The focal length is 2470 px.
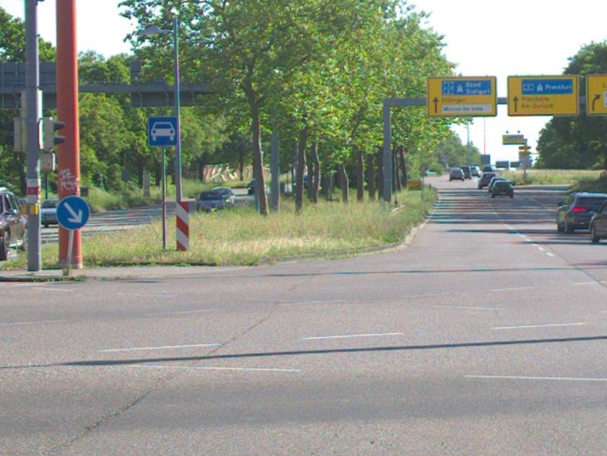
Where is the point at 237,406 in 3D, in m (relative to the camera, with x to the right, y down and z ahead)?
(-0.47, 1.26, 17.66)

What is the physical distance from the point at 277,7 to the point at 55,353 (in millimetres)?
57296

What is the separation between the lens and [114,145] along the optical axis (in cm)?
4373

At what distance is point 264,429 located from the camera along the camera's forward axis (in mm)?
15926

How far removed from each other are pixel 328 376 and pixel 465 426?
422cm

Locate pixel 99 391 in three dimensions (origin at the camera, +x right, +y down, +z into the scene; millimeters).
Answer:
(-1561, 1242, 19103)

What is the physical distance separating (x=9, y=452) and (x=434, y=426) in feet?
9.71

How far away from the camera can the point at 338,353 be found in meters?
23.1

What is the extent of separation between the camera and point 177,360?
2223 cm

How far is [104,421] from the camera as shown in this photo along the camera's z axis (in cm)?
1658

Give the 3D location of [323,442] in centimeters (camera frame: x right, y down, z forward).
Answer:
(12, 130, 1514)

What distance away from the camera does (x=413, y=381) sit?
19.9 m

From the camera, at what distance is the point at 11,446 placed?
1500 cm

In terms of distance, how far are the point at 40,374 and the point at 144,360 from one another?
6.55ft

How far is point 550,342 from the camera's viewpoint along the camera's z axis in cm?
2501

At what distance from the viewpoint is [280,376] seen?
2041 centimetres
